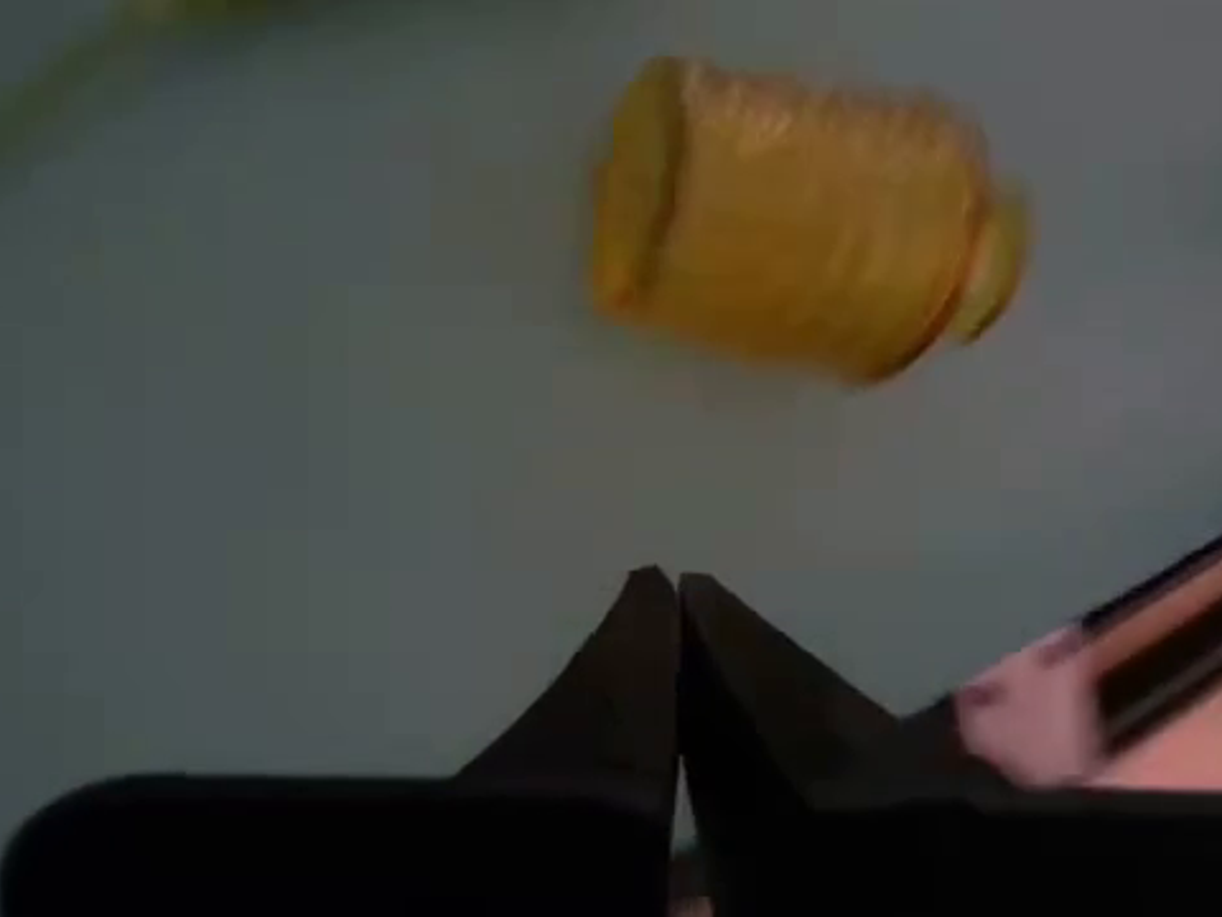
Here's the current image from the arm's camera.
- The yellow vase at pixel (810, 233) — real length?
Options: 10.5 centimeters | 17.3 centimeters | 28.5 centimeters | 47.0 centimeters
- 10.5 centimeters
- What's the minimum gripper opening that fits around the yellow vase at pixel (810, 233)?
Options: 3.2 centimeters | 22.8 centimeters | 11.9 centimeters | 6.2 centimeters
- 6.2 centimeters
- What's the camera depth reading for the yellow vase at pixel (810, 233)?
Options: 31.6 centimeters | 17.8 centimeters
- 17.8 centimeters
